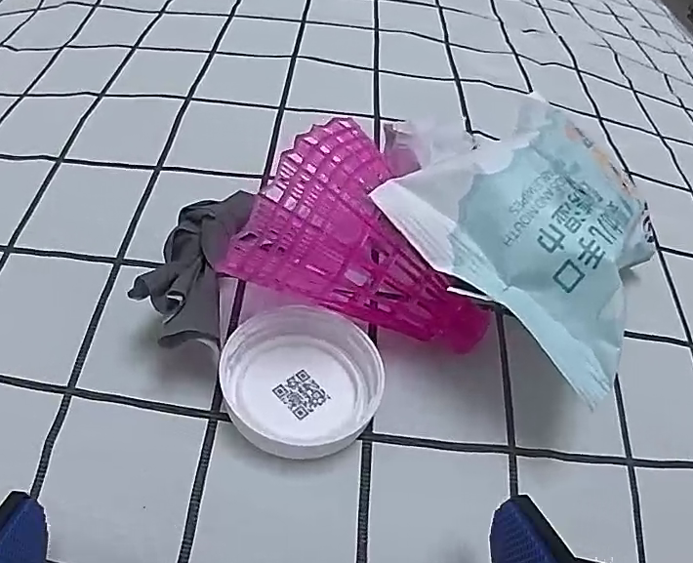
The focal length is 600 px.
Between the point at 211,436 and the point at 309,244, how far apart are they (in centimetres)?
5.2

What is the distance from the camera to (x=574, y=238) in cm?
14.2

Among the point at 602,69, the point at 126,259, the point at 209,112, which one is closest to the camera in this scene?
the point at 126,259

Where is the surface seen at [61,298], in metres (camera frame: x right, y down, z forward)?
(-0.082, 0.004, 0.161)

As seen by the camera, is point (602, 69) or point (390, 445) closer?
point (390, 445)

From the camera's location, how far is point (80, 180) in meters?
0.20

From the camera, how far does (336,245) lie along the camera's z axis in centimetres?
14.1

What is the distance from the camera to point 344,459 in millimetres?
142

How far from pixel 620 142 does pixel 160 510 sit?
259 mm

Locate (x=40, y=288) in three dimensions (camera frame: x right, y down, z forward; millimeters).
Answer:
(-91, 1, 162)

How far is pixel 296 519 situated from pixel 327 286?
5.6cm

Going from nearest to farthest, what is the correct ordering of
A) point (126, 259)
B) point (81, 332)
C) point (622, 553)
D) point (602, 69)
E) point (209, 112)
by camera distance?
point (622, 553), point (81, 332), point (126, 259), point (209, 112), point (602, 69)

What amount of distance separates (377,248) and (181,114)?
0.13 m

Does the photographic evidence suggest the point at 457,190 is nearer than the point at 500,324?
Yes

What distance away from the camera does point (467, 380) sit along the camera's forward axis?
6.40 inches

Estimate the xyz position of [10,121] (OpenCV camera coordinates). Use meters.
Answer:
(-0.138, -0.071, 0.217)

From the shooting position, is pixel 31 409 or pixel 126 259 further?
pixel 126 259

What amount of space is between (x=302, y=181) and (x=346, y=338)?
0.04 metres

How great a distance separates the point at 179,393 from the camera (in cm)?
14.7

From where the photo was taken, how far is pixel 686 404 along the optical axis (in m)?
0.17

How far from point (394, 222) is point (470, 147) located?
0.129 feet

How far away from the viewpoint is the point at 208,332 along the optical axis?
141 millimetres

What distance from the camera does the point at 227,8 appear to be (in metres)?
0.30
